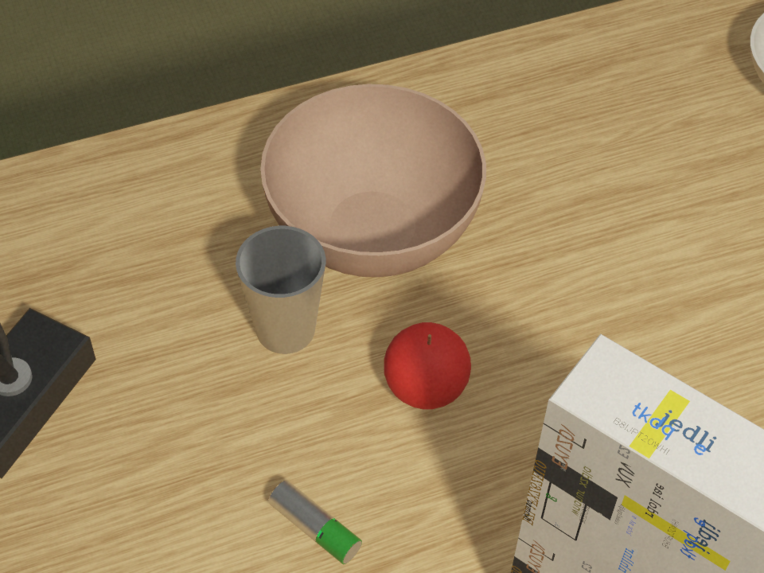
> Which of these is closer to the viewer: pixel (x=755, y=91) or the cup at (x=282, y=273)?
cup at (x=282, y=273)
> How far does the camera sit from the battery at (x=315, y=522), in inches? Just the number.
37.5
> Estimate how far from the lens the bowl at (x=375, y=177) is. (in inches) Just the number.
45.4
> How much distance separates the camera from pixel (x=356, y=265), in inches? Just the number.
40.6
